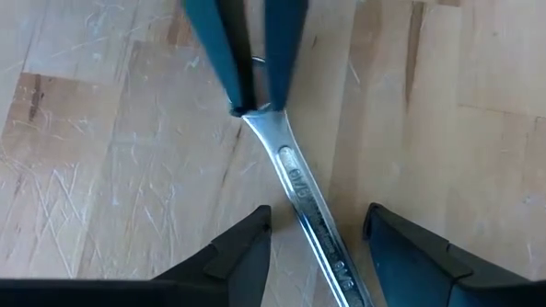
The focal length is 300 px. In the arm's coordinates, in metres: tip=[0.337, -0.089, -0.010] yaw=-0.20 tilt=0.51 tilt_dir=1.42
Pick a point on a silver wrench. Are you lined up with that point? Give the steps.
Silver wrench: at (308, 207)
Going straight down, the gripper lands at: (324, 219)
Offset right in the picture ~ -0.006 m
Offset up in the picture ~ 0.005 m
Picture right, in the arm's axes = (cos(yaw), sin(yaw)) = (cos(-0.20), sin(-0.20)) = (0.980, -0.199)
Picture up, in the arm's axes = (-sin(yaw), cos(yaw)) = (0.199, 0.980)
Move = offset right * picture right + offset up * picture up = -0.006 * (0.980, -0.199) + 0.005 * (0.199, 0.980) = (-0.005, 0.006) m
Goal = tip + move = (0.337, -0.089) + (-0.005, 0.006) = (0.332, -0.083) m
Distance to move = sqrt((-0.005)**2 + 0.006**2) = 0.008 m
Lined up (within 0.02 m)? 0.008 < 0.02, so yes
